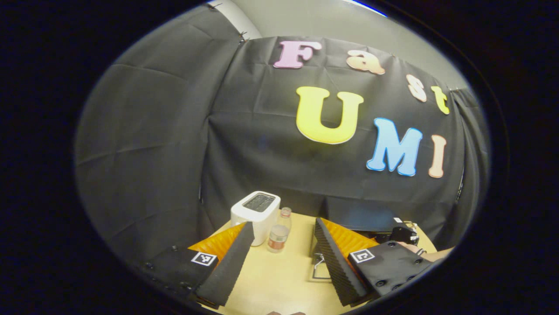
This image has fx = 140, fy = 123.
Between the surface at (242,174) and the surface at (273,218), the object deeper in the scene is the surface at (242,174).
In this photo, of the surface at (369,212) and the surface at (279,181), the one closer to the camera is the surface at (369,212).
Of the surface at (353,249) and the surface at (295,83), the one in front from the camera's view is the surface at (353,249).
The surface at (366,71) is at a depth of 21.9 inches.
